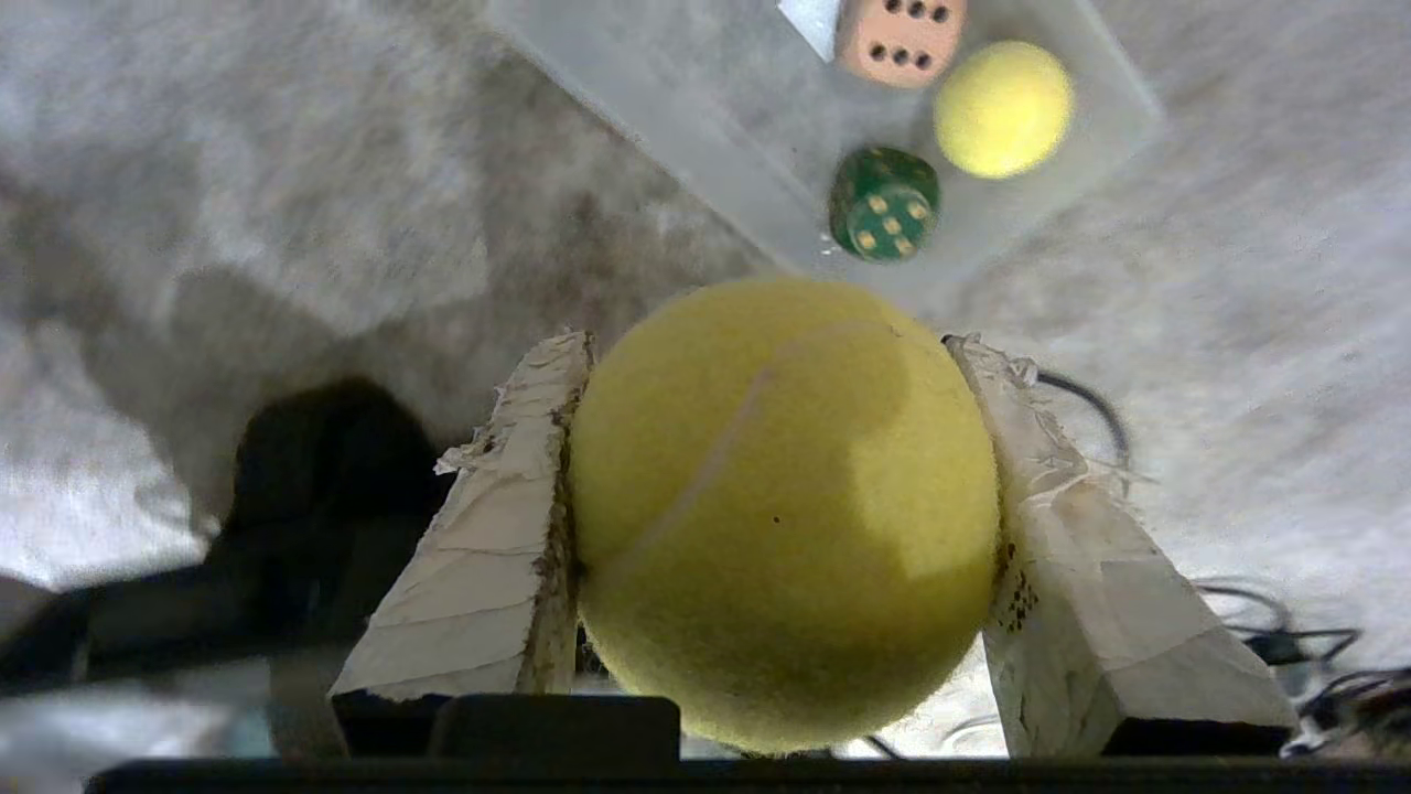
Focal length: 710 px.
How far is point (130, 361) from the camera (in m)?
0.52
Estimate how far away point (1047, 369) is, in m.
0.54
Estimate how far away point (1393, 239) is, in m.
0.49
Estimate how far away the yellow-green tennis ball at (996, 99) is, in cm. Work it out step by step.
True size ≈ 6.5 cm
Endpoints: (971, 57), (1036, 165)
Size in the image = √((1036 - 971)² + (165 - 57)²) = 126 px
Distance = focal length × true size / size in the image = 710 × 6.5 / 126 = 36.6 cm
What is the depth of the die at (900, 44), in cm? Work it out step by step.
True size ≈ 5.8 cm
Endpoints: (837, 44), (958, 44)
Size in the image = 958 - 837 = 121 px
Distance = focal length × true size / size in the image = 710 × 5.8 / 121 = 34.0 cm
